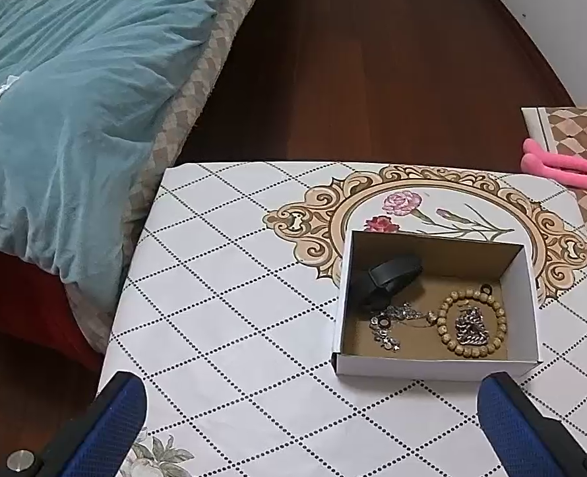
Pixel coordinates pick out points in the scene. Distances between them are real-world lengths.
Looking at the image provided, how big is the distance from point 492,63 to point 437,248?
4.639 ft

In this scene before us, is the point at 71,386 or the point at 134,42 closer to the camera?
the point at 134,42

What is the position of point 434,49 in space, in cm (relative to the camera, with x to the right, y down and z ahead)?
(56.1, -77.1, 144.4)

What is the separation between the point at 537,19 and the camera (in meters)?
1.262

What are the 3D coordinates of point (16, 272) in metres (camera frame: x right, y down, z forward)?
(-0.372, 0.040, 0.449)

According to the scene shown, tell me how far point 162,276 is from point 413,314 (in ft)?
0.905

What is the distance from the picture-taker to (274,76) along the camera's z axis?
1396 millimetres

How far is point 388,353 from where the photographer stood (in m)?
0.369

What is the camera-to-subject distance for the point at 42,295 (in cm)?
47.7

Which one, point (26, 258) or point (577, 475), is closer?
point (577, 475)

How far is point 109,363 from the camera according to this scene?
15.24 inches

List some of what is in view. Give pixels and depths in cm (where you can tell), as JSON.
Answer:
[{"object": "blue quilt", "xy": [30, 86], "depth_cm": 40.9}, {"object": "wooden bead bracelet", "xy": [446, 330]}, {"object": "black band", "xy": [390, 271]}, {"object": "open white cardboard box", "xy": [436, 363], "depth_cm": 29.7}, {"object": "metal chain", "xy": [390, 320]}, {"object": "patterned table", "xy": [254, 337], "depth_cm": 39.3}]

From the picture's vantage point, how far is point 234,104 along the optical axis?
1323mm

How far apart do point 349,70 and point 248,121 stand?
0.439 metres

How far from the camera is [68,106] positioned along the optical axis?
1.332ft

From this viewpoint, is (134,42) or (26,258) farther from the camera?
(134,42)

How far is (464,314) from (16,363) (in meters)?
1.060

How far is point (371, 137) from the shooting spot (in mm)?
1175
